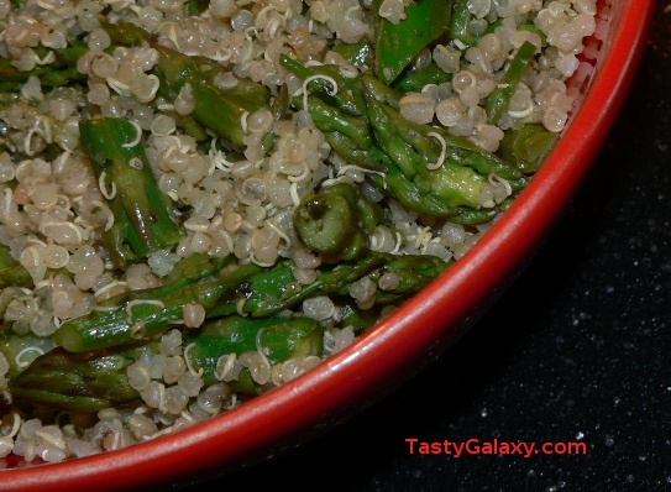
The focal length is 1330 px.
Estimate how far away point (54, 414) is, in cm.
17.6
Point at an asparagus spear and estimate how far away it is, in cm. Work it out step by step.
Location: (200, 354)
Edges: (12, 391), (321, 331)
Apparent size = √((321 − 12)² + (391 − 331)²) = 315 px
True size ≈ 4.0 cm
Distance from the camera = focal length × true size / apparent size = 1330 × 4.0 / 315 = 16.9 cm
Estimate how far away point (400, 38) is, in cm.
17.3
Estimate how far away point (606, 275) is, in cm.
19.5
